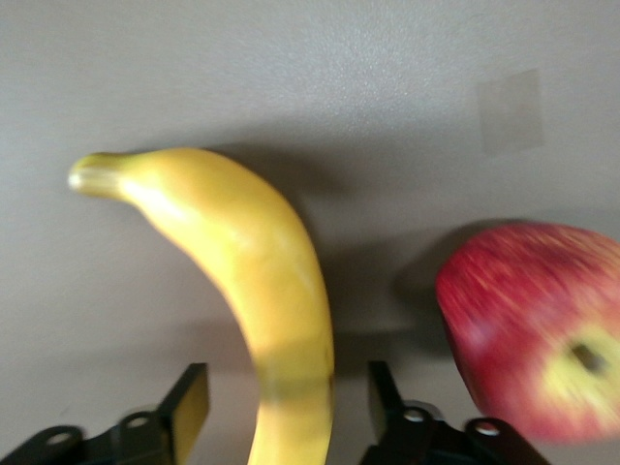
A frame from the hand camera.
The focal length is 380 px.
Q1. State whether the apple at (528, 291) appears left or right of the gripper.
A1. right

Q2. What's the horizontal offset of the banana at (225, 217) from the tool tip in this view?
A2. 0.020 metres to the left

